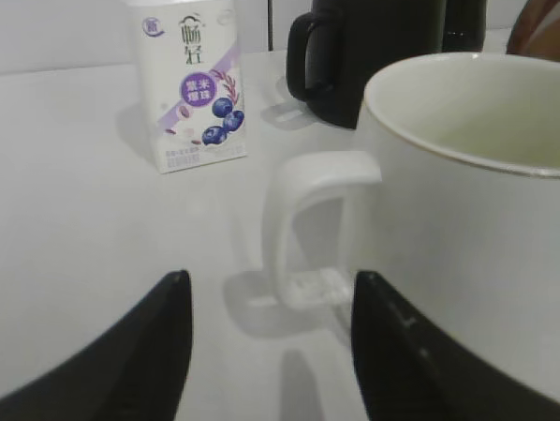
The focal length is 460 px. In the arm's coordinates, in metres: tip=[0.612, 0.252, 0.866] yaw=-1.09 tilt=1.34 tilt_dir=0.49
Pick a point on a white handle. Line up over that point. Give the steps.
White handle: at (311, 179)
Going straight down, the gripper lands at: (269, 399)
Error right in the picture ≈ 0.012 m
Error up in the picture ≈ 0.024 m
Picture right, in the arm's axes = (cos(yaw), sin(yaw)) = (cos(-1.09), sin(-1.09)) = (0.462, -0.887)
Picture up, in the arm's axes = (-sin(yaw), cos(yaw)) = (0.887, 0.462)
Move = error right × picture right + error up × picture up = 0.012 × (0.462, -0.887) + 0.024 × (0.887, 0.462) = (0.027, 0.000) m
Goal = tip + move = (0.612, 0.252) + (0.027, 0.000) = (0.639, 0.252) m
Distance to move = √(0.027² + 0.000²) = 0.027 m
Lined up before moving (within 0.02 m)? 0.027 ≥ 0.02, so no
